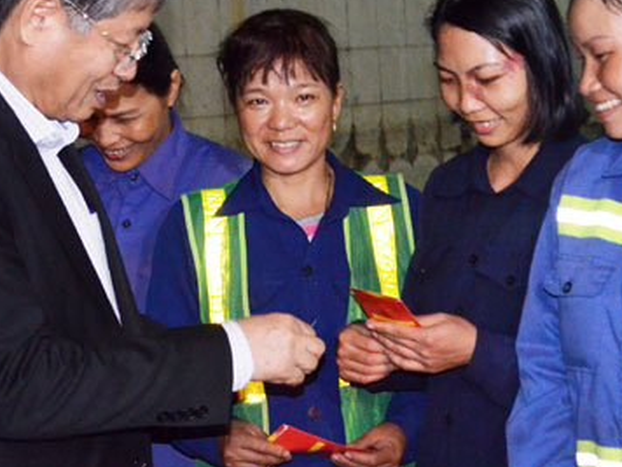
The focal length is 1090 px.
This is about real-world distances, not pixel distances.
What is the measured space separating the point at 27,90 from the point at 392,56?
6.49 m

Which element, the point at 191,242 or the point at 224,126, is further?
the point at 224,126

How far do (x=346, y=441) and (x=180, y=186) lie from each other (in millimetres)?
1026

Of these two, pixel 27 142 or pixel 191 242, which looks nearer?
pixel 27 142

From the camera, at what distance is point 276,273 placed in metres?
2.73

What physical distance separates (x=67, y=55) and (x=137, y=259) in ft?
4.57

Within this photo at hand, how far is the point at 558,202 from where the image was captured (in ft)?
7.27

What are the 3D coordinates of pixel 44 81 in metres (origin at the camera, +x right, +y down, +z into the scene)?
(-0.48, -0.27, 1.94)

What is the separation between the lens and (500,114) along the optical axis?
98.8 inches

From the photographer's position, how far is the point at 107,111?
3.31 m

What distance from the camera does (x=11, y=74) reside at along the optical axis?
193cm

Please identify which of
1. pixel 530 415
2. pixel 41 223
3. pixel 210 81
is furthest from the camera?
pixel 210 81

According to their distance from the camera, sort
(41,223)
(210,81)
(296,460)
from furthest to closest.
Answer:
(210,81), (296,460), (41,223)

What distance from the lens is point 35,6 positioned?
6.15 feet

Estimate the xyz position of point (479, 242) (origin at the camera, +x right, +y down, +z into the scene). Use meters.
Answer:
(0.38, 0.02, 2.49)

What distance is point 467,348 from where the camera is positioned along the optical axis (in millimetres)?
2404

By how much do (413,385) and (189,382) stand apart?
3.16 ft

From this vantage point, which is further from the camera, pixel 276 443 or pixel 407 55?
pixel 407 55

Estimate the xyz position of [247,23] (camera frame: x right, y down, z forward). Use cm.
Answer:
(-17, -55, 287)

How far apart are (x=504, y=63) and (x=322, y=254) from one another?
64 cm

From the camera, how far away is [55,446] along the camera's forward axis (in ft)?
6.10

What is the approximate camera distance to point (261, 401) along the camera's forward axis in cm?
270

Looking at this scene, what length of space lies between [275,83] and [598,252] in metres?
1.02
